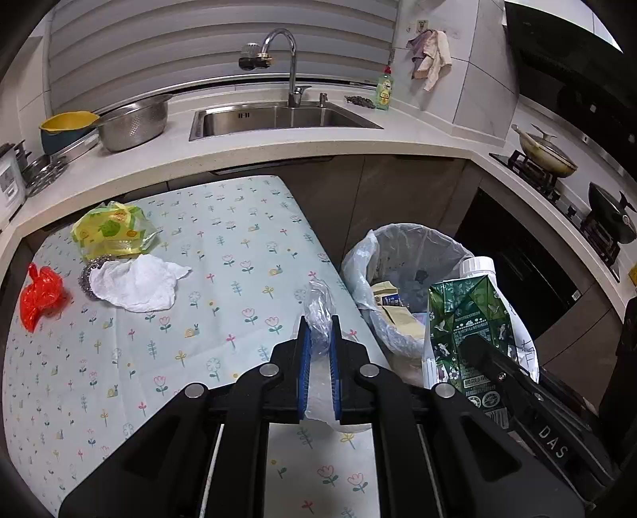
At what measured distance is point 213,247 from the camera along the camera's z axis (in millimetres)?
344

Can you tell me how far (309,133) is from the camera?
55.7 cm

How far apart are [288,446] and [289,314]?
149 millimetres

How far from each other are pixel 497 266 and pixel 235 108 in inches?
47.76

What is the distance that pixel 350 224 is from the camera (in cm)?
79.7

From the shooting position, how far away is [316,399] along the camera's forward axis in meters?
0.133

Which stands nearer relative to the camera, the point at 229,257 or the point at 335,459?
the point at 335,459

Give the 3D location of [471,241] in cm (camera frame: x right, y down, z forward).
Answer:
(64.8, -7.4, 90.3)

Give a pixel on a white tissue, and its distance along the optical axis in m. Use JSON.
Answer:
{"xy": [135, 282], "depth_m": 0.269}

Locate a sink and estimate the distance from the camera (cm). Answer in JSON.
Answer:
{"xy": [278, 115], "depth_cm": 86.4}

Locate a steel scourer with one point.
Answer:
[87,269]

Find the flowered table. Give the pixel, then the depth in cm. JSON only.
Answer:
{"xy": [222, 319], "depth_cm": 26.6}

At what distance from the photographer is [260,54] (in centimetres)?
52.2

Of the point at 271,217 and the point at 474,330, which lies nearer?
the point at 474,330

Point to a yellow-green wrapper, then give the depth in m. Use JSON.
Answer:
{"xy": [111, 231], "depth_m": 0.291}

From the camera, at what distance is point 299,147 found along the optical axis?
51.6 centimetres

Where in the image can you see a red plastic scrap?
[39,295]

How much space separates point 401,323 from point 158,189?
573 millimetres

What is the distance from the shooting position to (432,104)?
848 millimetres

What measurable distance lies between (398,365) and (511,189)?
77.3cm

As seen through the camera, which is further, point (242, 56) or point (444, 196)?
point (444, 196)

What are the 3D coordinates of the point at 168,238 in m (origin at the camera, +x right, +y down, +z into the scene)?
(-0.249, -0.033, 0.348)

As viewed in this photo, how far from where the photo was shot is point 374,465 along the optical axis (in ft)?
0.545
